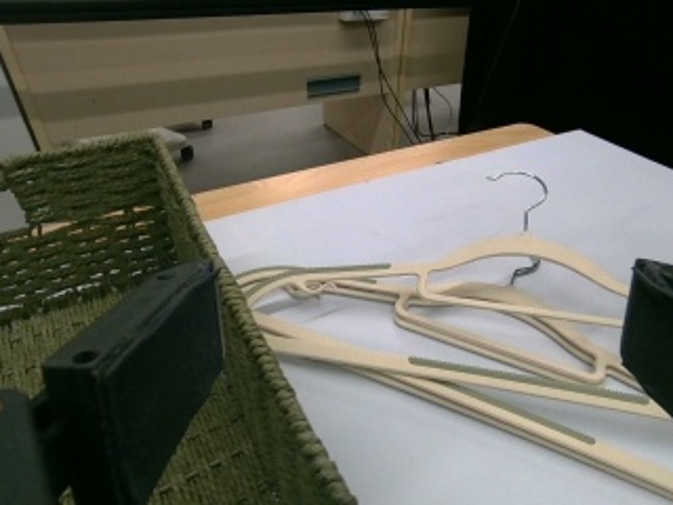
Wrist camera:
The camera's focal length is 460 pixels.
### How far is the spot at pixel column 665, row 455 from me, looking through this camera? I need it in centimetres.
25.7 centimetres.

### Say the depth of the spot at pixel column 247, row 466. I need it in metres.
0.253 metres.

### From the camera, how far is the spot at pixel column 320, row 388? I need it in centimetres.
30.1 centimetres.

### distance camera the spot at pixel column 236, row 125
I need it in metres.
2.243 metres.

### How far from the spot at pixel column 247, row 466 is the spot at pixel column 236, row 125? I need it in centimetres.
216.1 centimetres.

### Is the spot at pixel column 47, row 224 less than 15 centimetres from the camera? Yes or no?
No.

